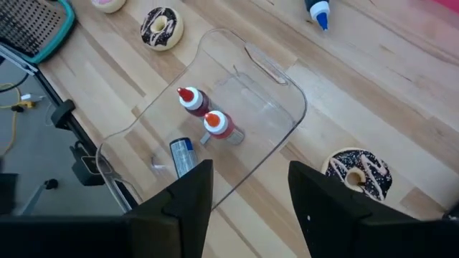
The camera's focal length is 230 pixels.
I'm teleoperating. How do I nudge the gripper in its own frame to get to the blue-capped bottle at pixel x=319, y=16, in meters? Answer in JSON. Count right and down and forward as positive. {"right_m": 0.125, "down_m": -0.093, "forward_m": 0.297}
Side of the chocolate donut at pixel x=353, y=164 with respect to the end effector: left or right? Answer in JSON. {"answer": "right"}
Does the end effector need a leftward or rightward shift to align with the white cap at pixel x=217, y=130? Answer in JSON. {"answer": "left"}
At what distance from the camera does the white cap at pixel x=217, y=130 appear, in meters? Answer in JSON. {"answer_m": 0.282}
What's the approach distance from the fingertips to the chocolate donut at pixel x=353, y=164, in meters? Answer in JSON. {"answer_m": 0.171}
